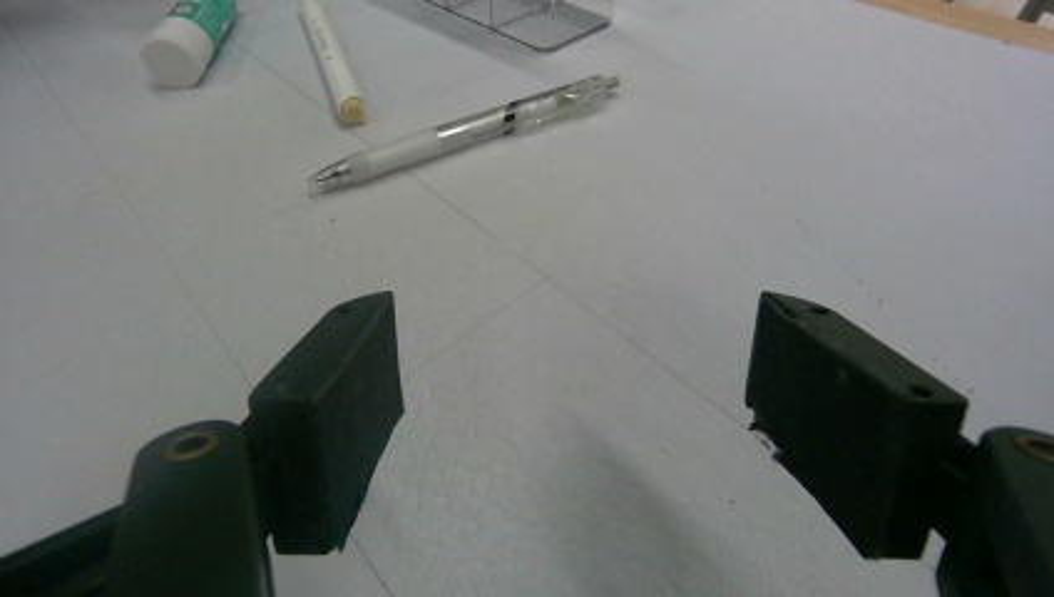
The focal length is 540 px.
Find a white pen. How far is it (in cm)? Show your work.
Position in the image: (528, 113)
Edge pixels: (309, 183), (617, 85)
Size in the image = √((617 - 309)² + (183 - 85)²) = 323 px
Physical size ≈ 14.8 cm
Depth = focal length × physical size / size in the image = 540 × 14.8 / 323 = 24.7 cm
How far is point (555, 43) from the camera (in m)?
0.291
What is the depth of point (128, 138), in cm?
24.5
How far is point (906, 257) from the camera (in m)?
0.187
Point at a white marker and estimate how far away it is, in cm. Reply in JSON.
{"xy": [346, 93], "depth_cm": 24.3}
